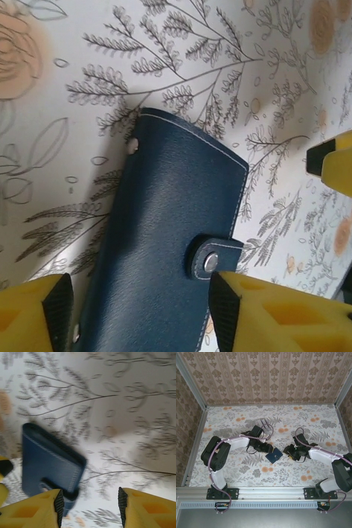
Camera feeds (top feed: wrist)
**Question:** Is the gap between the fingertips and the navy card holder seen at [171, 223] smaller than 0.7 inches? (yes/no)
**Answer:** No

